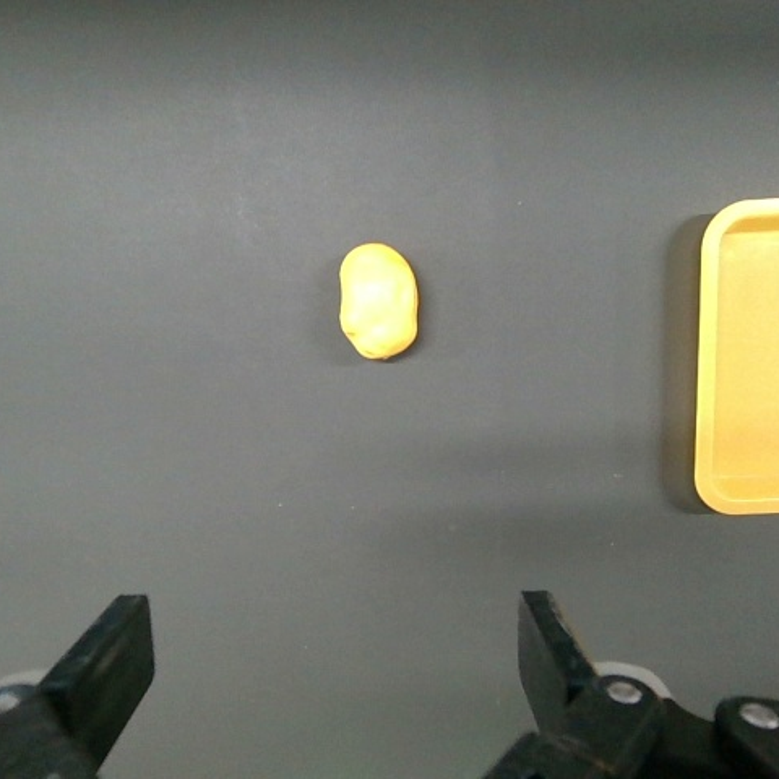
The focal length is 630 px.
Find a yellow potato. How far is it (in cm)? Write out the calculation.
Position in the image: (380, 299)
Edges: (379, 244), (379, 359)
Span in pixels = 359 - 244 = 115 px
Physical span ≈ 9.3 cm
Distance from the camera = focal length · physical span / span in pixels = 630 · 9.3 / 115 = 50.9 cm
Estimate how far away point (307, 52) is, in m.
0.51
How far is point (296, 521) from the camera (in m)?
0.58
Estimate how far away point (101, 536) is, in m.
0.59
